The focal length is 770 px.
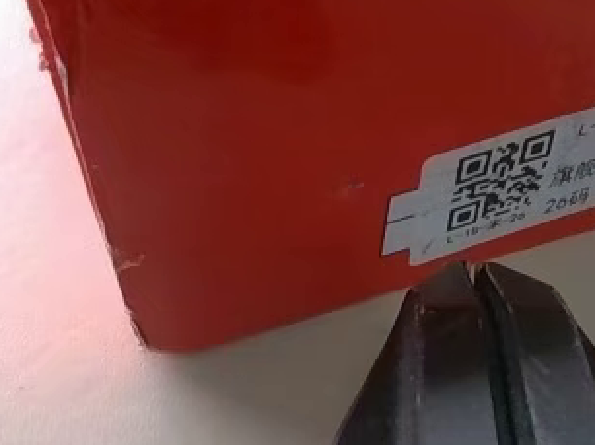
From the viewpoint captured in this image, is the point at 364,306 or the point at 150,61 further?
the point at 364,306

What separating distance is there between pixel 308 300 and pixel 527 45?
0.05 meters

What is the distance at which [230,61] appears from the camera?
0.08 metres

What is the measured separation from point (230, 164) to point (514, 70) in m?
0.04

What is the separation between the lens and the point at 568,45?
92mm

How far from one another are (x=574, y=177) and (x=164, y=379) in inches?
2.64

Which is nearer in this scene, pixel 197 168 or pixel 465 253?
pixel 197 168

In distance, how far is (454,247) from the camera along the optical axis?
11.6cm

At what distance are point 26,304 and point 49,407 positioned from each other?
0.02 m

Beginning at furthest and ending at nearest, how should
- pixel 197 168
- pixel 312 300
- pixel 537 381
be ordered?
pixel 312 300, pixel 197 168, pixel 537 381

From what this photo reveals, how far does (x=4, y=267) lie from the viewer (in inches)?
4.86

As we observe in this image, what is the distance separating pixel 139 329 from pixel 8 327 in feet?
0.07

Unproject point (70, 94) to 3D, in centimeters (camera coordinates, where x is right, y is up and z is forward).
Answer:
(-2.1, 1.2, 7.7)

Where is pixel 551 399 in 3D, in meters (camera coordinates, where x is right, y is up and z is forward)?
(0.022, -0.015, 0.064)

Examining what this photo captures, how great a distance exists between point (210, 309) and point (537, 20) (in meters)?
0.06

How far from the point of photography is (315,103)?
8.7cm

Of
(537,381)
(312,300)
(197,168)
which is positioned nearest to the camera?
(537,381)

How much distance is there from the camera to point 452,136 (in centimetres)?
9.7

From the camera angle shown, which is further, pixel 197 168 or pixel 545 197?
pixel 545 197

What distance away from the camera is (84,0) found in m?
0.07

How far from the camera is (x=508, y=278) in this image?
8.6 cm

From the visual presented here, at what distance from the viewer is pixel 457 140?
98 millimetres

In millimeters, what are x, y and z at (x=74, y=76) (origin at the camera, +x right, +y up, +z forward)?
(-20, 13, 76)
